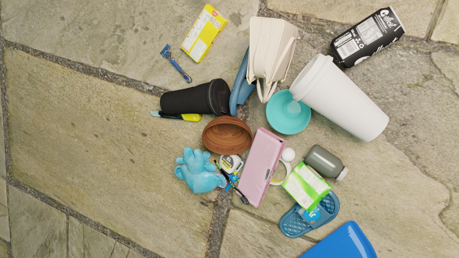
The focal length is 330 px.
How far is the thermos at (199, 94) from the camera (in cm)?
98.4
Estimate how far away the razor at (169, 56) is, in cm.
102.3
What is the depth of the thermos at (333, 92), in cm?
78.7
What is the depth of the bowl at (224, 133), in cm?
96.5
